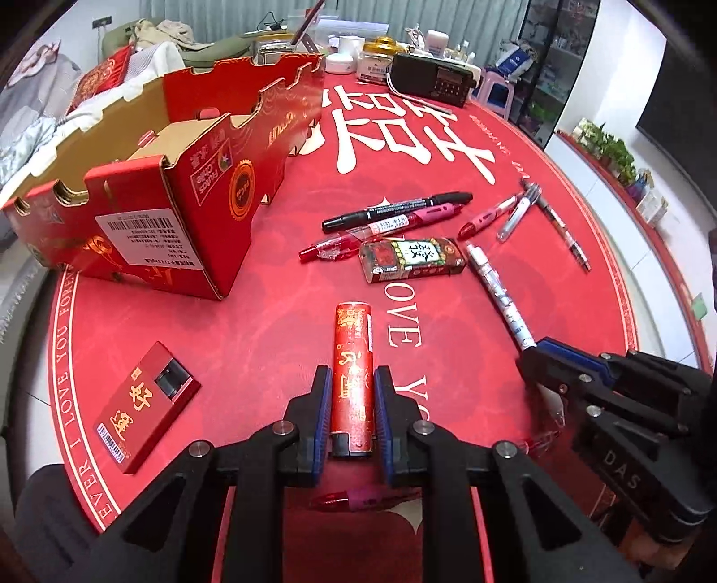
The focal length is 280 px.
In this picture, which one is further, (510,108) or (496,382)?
(510,108)

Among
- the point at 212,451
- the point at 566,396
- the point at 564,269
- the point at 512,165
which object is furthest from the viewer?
the point at 512,165

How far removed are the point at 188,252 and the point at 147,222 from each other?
0.98 inches

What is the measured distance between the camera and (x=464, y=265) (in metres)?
0.17

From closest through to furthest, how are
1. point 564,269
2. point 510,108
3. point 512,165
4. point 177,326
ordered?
point 177,326
point 564,269
point 512,165
point 510,108

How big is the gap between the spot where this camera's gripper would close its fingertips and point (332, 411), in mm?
21

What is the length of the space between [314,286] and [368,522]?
0.419 feet

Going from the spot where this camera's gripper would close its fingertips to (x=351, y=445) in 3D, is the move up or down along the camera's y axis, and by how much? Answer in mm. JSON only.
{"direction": "down", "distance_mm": 24}

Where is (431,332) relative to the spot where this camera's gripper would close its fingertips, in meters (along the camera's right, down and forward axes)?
(0.045, -0.020, 0.018)

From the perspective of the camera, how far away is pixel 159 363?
11.1 centimetres

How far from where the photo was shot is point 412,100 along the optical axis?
37.9 centimetres

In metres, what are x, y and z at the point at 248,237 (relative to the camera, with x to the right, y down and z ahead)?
(-0.065, -0.043, 0.160)

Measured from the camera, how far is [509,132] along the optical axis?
391 millimetres

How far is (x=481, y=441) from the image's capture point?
0.12 m

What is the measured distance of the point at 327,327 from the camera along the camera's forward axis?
0.474ft

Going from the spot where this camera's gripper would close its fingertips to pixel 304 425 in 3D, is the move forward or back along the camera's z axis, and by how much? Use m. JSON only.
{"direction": "back", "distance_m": 0.048}

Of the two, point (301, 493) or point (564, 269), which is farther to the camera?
point (564, 269)

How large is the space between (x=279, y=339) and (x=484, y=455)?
0.11m

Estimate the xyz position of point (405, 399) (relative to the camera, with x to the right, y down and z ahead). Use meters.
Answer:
(0.020, 0.034, 0.096)

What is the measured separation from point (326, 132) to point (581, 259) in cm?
30.8

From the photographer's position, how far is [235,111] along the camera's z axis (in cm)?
28.2

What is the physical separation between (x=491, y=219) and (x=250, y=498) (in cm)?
23.9

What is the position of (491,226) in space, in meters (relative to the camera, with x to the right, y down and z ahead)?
(0.120, -0.069, 0.208)

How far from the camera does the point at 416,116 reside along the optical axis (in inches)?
13.18

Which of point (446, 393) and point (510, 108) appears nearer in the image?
point (446, 393)

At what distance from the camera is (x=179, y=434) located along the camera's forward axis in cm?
10.5

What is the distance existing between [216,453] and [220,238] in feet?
0.33
